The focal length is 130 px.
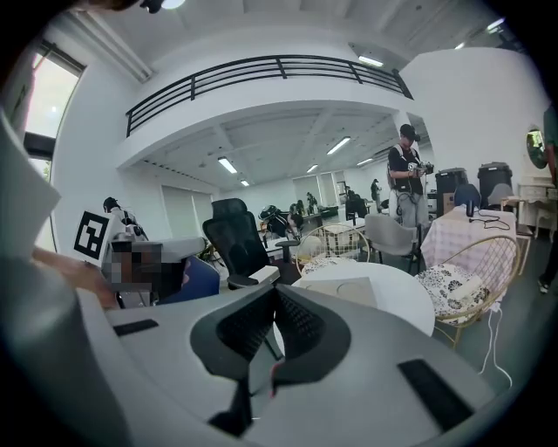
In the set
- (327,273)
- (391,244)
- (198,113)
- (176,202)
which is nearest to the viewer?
(327,273)

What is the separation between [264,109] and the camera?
1511 millimetres

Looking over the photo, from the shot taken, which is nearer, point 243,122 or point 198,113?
point 198,113

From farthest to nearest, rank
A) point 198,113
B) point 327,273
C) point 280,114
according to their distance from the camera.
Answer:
point 280,114 → point 198,113 → point 327,273

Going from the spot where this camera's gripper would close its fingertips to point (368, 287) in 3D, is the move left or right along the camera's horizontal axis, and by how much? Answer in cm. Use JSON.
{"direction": "right", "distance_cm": 27.5}

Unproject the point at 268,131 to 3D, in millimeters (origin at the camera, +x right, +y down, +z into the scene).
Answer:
(-207, -1908, 2507)

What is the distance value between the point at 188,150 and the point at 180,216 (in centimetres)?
201.3

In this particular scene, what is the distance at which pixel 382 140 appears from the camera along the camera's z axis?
11.570 feet

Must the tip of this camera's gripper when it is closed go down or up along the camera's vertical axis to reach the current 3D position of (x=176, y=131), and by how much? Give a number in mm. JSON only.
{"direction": "up", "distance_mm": 1307}

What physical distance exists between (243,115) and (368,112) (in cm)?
263.8

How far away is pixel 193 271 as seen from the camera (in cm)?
77.7

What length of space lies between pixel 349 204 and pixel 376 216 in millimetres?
2645

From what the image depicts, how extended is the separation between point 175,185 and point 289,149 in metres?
3.450

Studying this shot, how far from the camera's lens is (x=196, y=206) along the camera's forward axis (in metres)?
4.440

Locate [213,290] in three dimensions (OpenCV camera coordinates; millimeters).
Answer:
(-444, 478, 793)

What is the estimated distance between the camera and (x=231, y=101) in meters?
1.368

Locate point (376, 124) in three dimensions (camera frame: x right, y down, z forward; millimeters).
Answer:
(2585, -2529, 2525)

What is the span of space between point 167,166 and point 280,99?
3.105m

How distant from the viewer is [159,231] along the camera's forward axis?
2.395 m

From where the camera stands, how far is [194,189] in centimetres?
416.4

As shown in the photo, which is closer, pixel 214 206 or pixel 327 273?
pixel 327 273

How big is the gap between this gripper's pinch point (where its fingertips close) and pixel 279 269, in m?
1.074

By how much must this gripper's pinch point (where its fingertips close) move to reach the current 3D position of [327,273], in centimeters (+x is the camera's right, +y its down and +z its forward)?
(22.5, 18.0, 43.1)

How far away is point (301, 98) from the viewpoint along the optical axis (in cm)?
142.3

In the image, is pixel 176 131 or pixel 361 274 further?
pixel 176 131

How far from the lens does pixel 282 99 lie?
141.3cm

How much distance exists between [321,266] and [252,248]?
1.983ft
